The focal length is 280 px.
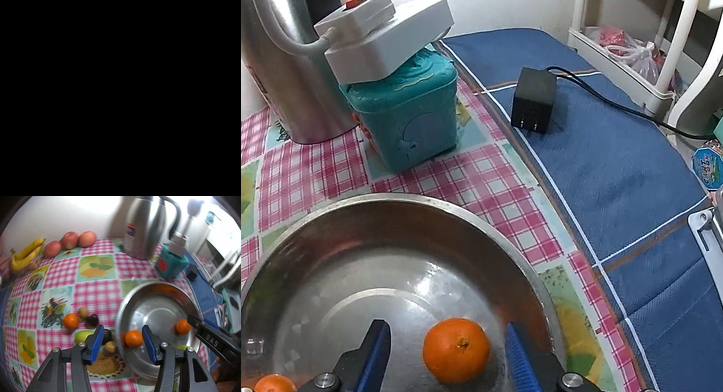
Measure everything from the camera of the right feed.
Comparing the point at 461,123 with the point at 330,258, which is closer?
the point at 330,258

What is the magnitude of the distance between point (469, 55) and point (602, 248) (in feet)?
1.032

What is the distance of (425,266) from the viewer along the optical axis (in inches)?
7.78

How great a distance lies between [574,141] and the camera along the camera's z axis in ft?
0.910

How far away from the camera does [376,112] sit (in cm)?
18.5

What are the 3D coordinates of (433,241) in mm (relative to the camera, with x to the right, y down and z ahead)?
(-35, 32, 197)

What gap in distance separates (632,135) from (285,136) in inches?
16.50

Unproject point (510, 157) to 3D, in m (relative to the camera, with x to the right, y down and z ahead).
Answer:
(0.027, -0.036, 0.262)

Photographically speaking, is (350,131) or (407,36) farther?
(350,131)

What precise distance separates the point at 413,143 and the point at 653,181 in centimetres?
23.6

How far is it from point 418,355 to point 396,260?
72mm

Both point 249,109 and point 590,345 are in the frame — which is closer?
point 590,345

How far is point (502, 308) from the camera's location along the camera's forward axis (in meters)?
0.176

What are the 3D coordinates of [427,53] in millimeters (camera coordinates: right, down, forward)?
(-40, -120, 211)

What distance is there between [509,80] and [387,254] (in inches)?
10.22

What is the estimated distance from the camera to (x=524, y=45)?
404 millimetres

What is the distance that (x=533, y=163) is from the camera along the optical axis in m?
0.259

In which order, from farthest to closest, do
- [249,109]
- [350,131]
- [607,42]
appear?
[607,42] > [249,109] > [350,131]

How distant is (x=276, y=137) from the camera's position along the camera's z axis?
11.59 inches

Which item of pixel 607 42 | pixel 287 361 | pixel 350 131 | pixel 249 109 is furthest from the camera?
pixel 607 42

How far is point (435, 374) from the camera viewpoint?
13.6 cm

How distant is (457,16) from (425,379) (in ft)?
1.599

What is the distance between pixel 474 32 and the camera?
0.435 meters
